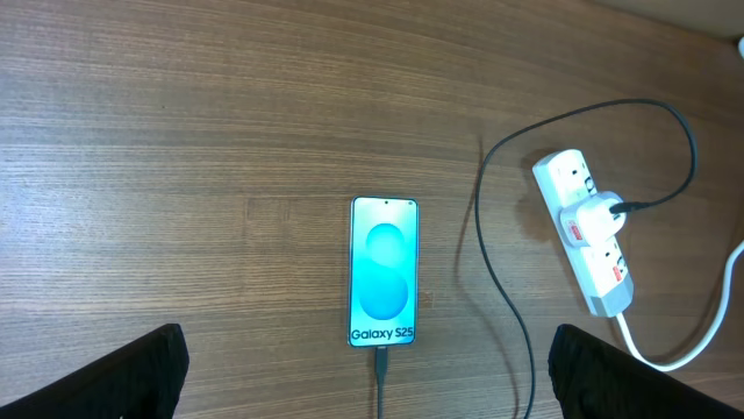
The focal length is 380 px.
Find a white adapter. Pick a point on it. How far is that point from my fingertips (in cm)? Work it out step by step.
Where the fingertips would meet: pixel (368, 344), depth ≈ 9.5 cm
White adapter: pixel (587, 226), depth ≈ 40.3 cm
Forward = object depth - fingertip depth = 40.3 - 9.5 = 30.8 cm
Right of the fingertips ≈ 23.2 cm
Down from the fingertips ≈ -1.7 cm
Distance = √(forward² + right² + down²) = √(30.8² + 23.2² + (-1.7)²) = 38.6 cm
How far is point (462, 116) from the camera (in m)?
0.425
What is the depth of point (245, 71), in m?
0.352
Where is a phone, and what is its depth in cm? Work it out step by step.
Position in the image: (384, 243)
Edges: (381, 344), (385, 197)
Span in the image = √((385 - 381)² + (344 - 197)²) = 147 px
True span ≈ 14.4 cm
Distance = focal length · true span / span in the image = 380 · 14.4 / 147 = 37.2 cm
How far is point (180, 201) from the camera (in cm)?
32.7
